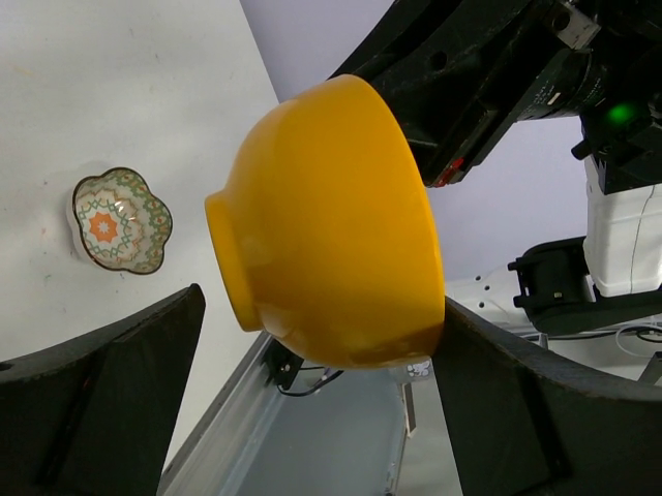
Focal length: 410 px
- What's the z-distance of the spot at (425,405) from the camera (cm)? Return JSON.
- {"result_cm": 114.5}
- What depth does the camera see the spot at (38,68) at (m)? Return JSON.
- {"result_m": 0.347}
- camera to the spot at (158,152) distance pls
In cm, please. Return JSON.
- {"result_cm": 45.4}
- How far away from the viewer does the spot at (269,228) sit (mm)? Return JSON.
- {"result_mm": 119}
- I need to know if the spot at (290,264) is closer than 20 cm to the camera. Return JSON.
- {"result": true}
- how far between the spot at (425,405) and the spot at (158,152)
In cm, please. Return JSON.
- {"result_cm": 99.8}
